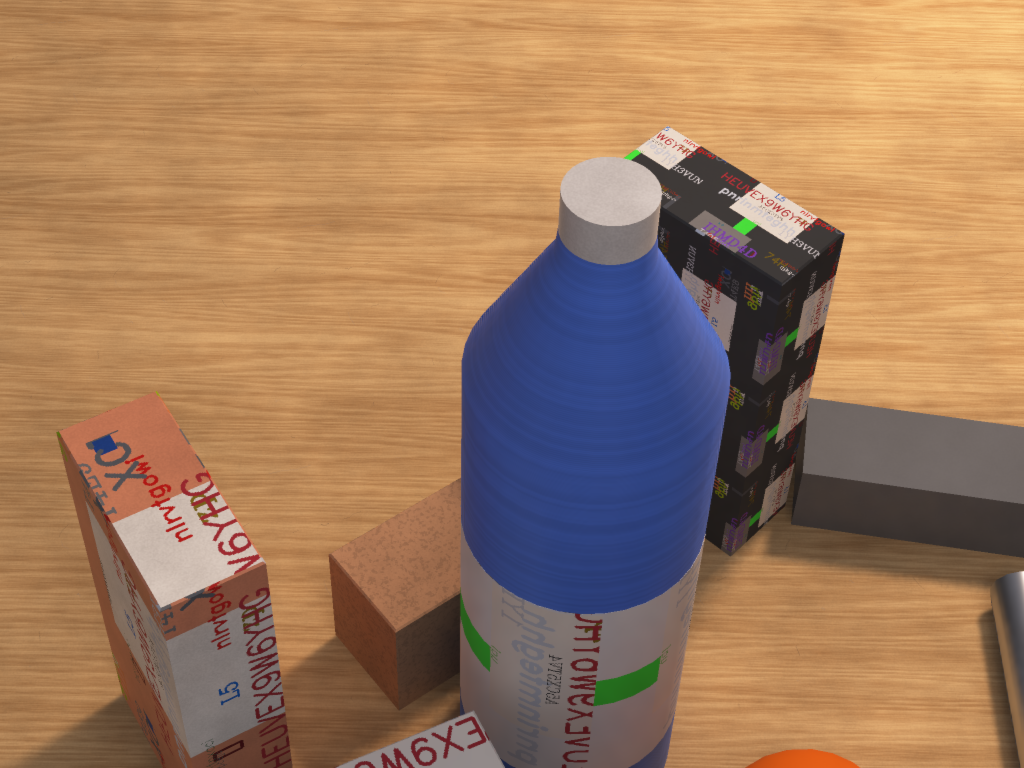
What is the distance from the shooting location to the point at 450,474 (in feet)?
2.862

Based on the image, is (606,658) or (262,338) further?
(262,338)

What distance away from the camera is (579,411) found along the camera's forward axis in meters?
0.571

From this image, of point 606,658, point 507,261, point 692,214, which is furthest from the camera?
point 507,261

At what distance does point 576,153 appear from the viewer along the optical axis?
40.27 inches

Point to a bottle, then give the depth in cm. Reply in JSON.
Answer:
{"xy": [586, 485], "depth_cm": 58.3}

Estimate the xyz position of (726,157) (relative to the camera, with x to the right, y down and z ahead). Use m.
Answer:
(0.118, -0.125, 1.024)

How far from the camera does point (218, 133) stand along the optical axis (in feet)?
3.369

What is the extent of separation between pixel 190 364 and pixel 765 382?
306 mm

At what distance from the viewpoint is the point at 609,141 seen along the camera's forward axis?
1.030 meters

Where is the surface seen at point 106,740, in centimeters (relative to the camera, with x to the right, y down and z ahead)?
(-16.9, 14.9, 77.5)

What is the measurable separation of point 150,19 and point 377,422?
340mm

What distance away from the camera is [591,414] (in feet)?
1.874

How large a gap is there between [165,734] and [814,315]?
1.007 ft

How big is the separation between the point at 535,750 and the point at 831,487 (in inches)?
8.07

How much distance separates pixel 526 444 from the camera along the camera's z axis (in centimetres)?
58.1

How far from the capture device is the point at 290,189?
0.999 meters
